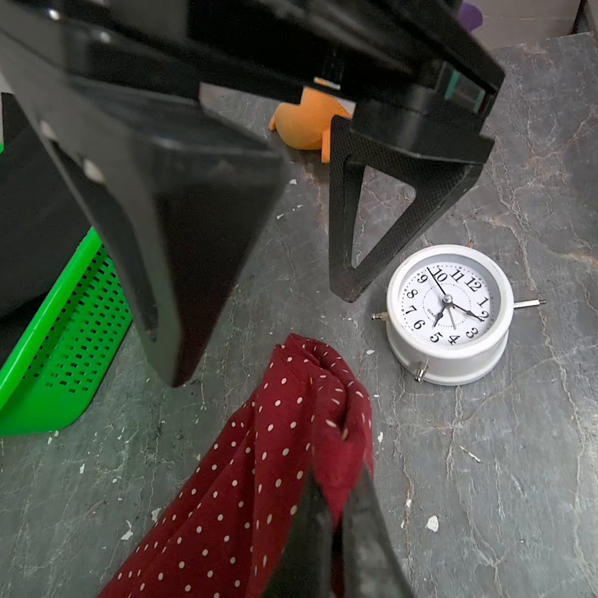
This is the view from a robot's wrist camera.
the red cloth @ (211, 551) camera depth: 20.3cm
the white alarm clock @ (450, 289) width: 7.6cm
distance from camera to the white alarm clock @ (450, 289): 23.7cm
